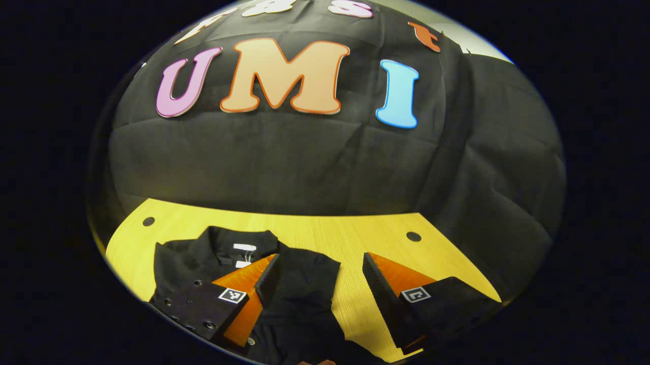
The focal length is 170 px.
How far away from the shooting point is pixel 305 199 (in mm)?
519

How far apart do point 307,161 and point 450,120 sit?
0.534 metres

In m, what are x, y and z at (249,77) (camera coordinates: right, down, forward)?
(-0.217, -0.349, 0.323)

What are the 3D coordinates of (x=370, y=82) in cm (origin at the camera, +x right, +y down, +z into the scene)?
(14.6, -37.1, 40.4)

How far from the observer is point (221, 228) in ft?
1.107

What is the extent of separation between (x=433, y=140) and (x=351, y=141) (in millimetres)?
320

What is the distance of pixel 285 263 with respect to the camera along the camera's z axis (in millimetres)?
287

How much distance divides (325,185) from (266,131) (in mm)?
265

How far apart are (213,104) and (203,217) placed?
0.387 meters

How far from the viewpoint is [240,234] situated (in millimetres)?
345

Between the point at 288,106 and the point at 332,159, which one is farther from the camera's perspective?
the point at 332,159

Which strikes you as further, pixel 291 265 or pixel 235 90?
pixel 235 90

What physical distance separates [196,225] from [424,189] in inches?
31.53

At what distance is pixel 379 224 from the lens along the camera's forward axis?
0.480m

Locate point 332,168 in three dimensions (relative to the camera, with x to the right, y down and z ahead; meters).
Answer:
(0.024, -0.059, 0.504)

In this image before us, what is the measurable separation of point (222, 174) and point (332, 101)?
1.352 ft

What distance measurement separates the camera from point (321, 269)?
0.288 meters

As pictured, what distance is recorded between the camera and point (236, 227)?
0.381m

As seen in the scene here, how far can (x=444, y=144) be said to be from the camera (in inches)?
17.92

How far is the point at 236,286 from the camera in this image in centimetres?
7.3

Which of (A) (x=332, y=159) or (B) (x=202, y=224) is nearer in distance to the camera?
(B) (x=202, y=224)
